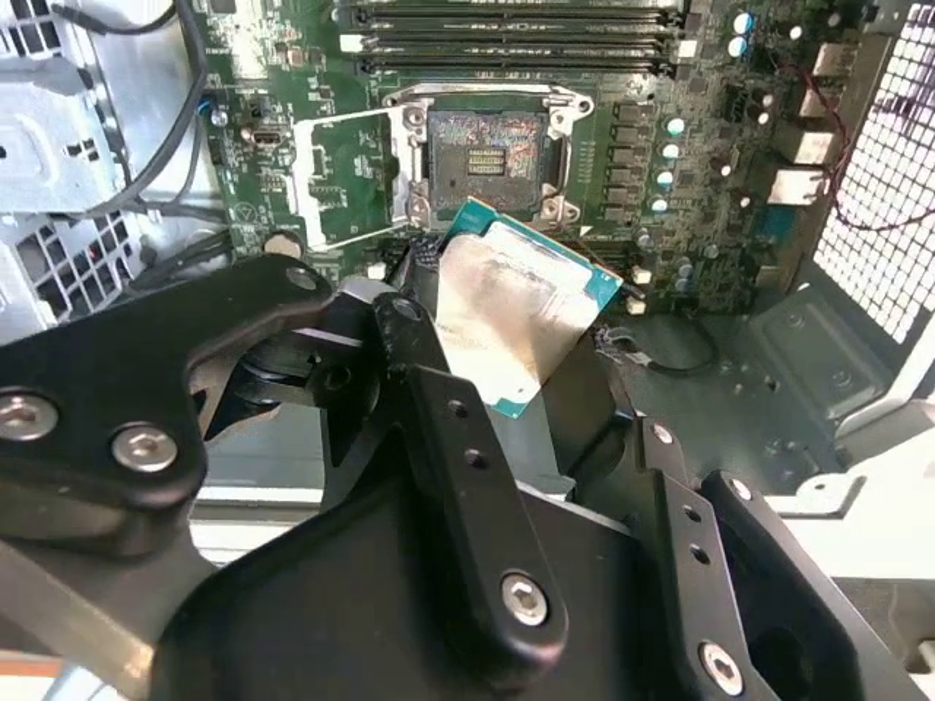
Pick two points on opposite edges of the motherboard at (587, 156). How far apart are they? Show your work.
Real size ≈ 30.3 cm
Opposite edges: (212, 156), (836, 156)
Size in pixels = 836 - 212 = 624 px
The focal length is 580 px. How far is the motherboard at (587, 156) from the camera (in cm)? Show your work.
Depth = focal length · real size / size in pixels = 580 · 30.3 / 624 = 28.2 cm
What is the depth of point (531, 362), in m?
0.15
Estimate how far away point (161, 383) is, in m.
0.07
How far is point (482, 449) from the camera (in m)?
0.08
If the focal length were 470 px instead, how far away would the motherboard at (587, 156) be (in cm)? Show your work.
Depth = focal length · real size / size in pixels = 470 · 30.3 / 624 = 22.8 cm
